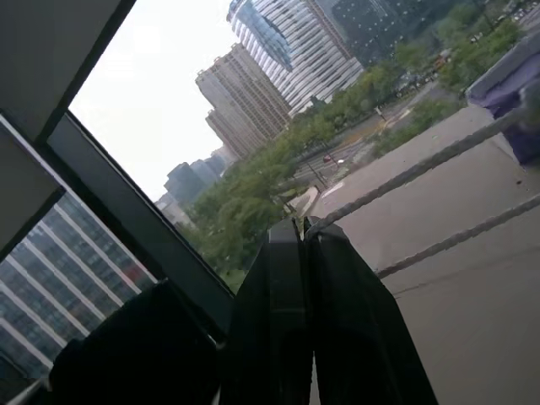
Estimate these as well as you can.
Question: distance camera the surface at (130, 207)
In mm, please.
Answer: Depth: 935 mm.

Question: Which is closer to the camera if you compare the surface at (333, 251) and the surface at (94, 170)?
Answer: It looks like the surface at (333, 251) is nearer.

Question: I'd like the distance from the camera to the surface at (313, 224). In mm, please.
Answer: It's 89 mm away.

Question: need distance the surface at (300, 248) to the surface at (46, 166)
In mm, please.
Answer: Around 1050 mm, point to point.

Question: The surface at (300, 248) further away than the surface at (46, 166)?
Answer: no

